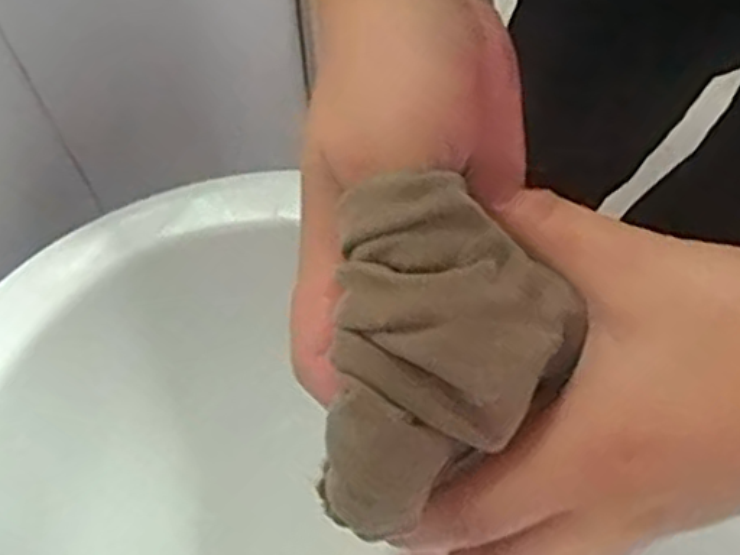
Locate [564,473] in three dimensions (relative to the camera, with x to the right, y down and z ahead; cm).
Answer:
(5.7, 5.8, 26.0)

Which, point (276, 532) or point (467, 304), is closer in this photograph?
point (467, 304)

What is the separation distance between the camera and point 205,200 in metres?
0.494

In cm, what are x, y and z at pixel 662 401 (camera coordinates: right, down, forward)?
(8.3, 3.5, 25.2)

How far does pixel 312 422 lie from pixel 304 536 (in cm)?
6.9

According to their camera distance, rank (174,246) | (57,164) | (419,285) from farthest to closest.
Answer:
(57,164) > (174,246) > (419,285)

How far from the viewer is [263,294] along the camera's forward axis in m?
0.524

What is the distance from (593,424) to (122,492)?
317 millimetres

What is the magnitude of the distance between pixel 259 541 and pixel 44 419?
0.487ft

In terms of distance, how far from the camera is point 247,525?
0.519 metres

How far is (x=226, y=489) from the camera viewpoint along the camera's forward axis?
0.518 metres

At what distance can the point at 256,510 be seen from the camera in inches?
20.61

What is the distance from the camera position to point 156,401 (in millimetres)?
497

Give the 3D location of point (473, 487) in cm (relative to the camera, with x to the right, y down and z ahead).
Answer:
(3.1, 6.4, 26.7)

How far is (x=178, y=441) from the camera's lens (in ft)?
1.658

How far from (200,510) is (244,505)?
0.090ft

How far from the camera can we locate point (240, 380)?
525mm

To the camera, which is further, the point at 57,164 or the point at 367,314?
the point at 57,164

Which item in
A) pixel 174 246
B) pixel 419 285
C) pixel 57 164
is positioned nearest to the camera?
pixel 419 285

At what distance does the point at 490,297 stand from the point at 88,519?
32.6 centimetres

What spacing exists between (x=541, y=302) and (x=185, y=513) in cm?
31.9

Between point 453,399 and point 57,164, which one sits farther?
point 57,164

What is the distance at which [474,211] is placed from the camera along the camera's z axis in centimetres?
25.2
